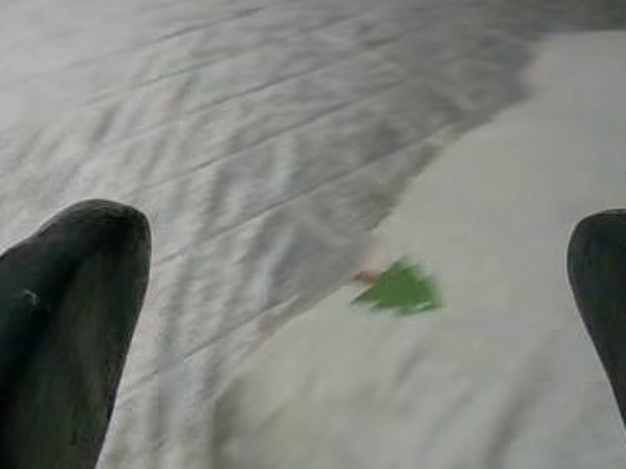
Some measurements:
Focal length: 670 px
deeper object, the spot at pixel (593, 402) vs the spot at pixel (218, 359): The spot at pixel (218, 359)
deeper object, the spot at pixel (414, 73) vs the spot at pixel (458, 183): The spot at pixel (414, 73)
deeper object, the spot at pixel (43, 46) vs the spot at pixel (355, 112): The spot at pixel (43, 46)
